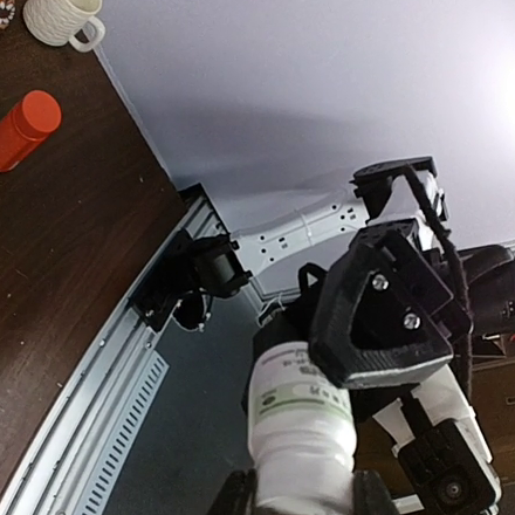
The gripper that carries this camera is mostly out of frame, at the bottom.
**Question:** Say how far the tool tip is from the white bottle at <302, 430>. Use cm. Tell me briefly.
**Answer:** 1.8 cm from the fingertips.

